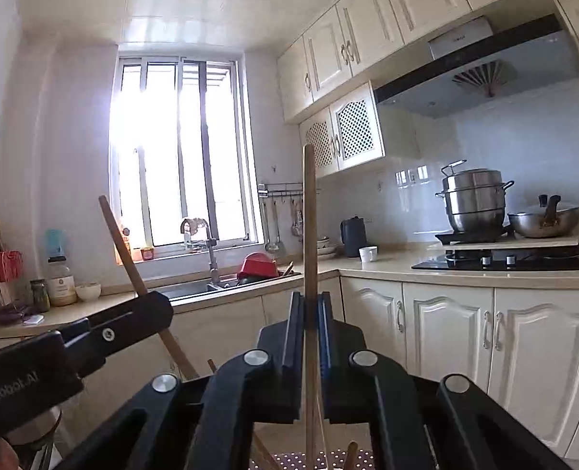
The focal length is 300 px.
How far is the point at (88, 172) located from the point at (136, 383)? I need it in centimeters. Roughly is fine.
Best guess: 113cm.
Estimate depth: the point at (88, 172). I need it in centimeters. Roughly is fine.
That's 136cm.
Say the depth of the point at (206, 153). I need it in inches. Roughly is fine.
Somewhere near 72in.
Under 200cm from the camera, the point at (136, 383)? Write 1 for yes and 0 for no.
1
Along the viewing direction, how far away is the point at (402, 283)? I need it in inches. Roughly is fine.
Roughly 44in.
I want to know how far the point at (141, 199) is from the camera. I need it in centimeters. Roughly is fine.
Roughly 161cm from the viewpoint.
